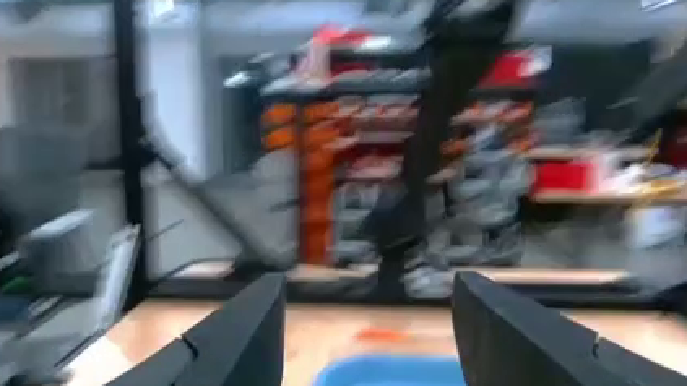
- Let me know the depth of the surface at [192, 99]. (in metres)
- 5.15 m
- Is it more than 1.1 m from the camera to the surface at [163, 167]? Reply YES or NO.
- NO
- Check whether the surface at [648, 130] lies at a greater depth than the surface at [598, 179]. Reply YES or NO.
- NO
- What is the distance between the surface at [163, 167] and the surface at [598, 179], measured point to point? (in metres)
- 2.27 m
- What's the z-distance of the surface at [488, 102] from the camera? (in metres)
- 2.41 m
